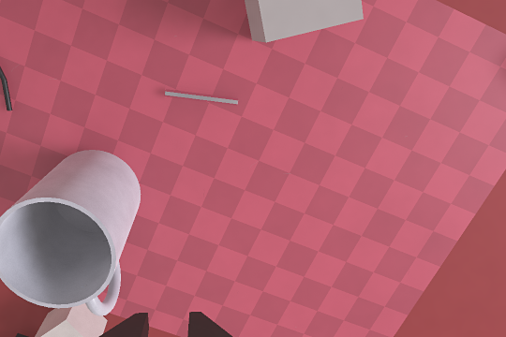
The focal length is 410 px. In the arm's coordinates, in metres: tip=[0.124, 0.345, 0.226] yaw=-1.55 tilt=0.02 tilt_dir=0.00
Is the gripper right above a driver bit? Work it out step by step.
Driver bit: pixel (200, 96)
Spot straight below the gripper: (194, 115)
Gap right in the picture ~ 0.006 m
Gap up in the picture ~ 0.017 m
Picture right, in the arm's axes = (cos(yaw), sin(yaw)) = (cos(-1.55), sin(-1.55)) = (0.021, -1.000)
Picture up, in the arm's axes = (-sin(yaw), cos(yaw)) = (1.000, 0.021)
Move = gap right * picture right + gap up * picture up = 0.006 * (0.021, -1.000) + 0.017 * (1.000, 0.021) = (0.017, -0.006) m
New position = tip + move = (0.124, 0.345) + (0.017, -0.006) = (0.141, 0.339) m
Distance to move = sqrt(0.017**2 + (-0.006)**2) = 0.018 m
Lined up (within 0.02 m)? 0.018 < 0.02, so yes
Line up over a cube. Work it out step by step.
Cube: pixel (72, 323)
Spot straight below the gripper: (194, 115)
Gap right in the picture ~ -0.114 m
Gap up in the picture ~ -0.184 m
Picture right, in the arm's axes = (cos(yaw), sin(yaw)) = (cos(-1.55), sin(-1.55)) = (0.021, -1.000)
Picture up, in the arm's axes = (-sin(yaw), cos(yaw)) = (1.000, 0.021)
Move = gap right * picture right + gap up * picture up = -0.114 * (0.021, -1.000) + (-0.184) * (1.000, 0.021) = (-0.186, 0.110) m
New position = tip + move = (0.124, 0.345) + (-0.186, 0.110) = (-0.062, 0.455) m
Distance to move = sqrt((-0.186)**2 + 0.110**2) = 0.216 m
Lined up already (within 0.02 m)? 0.216 >= 0.02, so no
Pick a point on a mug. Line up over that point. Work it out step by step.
Mug: pixel (65, 238)
Spot straight below the gripper: (194, 115)
Gap right in the picture ~ -0.115 m
Gap up in the picture ~ -0.103 m
Picture right, in the arm's axes = (cos(yaw), sin(yaw)) = (cos(-1.55), sin(-1.55)) = (0.021, -1.000)
Picture up, in the arm's axes = (-sin(yaw), cos(yaw)) = (1.000, 0.021)
Move = gap right * picture right + gap up * picture up = -0.115 * (0.021, -1.000) + (-0.103) * (1.000, 0.021) = (-0.105, 0.113) m
New position = tip + move = (0.124, 0.345) + (-0.105, 0.113) = (0.019, 0.458) m
Distance to move = sqrt((-0.105)**2 + 0.113**2) = 0.154 m
Lined up already (within 0.02 m)? 0.154 >= 0.02, so no
